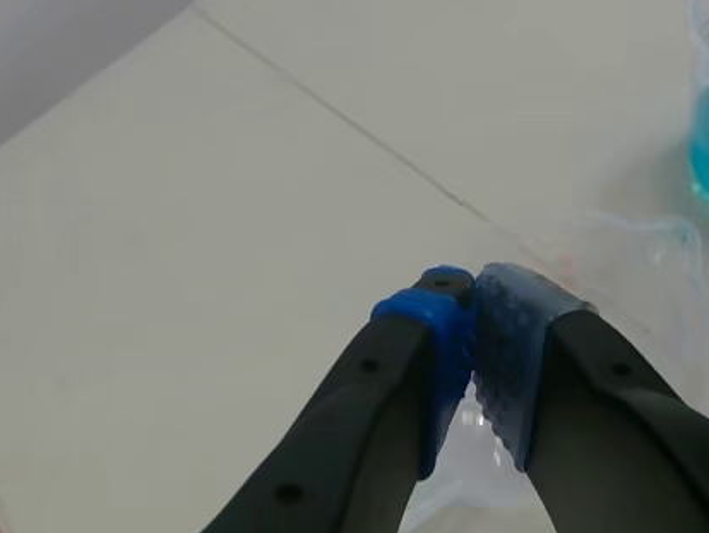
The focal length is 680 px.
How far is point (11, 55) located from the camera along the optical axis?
0.569m

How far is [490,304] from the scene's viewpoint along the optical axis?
0.102 meters

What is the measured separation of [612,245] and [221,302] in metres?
0.192

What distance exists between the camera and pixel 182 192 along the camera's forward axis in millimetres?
397

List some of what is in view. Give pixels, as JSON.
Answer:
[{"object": "empty measuring beaker", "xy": [665, 280]}]

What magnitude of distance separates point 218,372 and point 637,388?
272 millimetres

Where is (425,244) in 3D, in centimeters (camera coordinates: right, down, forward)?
(3.5, -1.1, 32.7)

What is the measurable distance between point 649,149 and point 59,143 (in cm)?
36.3

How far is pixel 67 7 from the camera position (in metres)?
0.576

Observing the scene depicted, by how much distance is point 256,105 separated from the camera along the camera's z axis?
417mm

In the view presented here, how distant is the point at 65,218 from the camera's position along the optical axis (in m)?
0.415

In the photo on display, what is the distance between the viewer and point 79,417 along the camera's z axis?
0.335 m

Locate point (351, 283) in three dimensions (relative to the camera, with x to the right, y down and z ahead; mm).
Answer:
(-1, 8, 329)

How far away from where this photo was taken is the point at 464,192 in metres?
0.336

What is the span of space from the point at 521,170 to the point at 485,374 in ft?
0.802

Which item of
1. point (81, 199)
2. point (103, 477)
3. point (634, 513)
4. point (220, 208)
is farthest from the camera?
point (81, 199)

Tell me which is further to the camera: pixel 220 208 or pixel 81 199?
pixel 81 199

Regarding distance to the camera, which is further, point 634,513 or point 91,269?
point 91,269
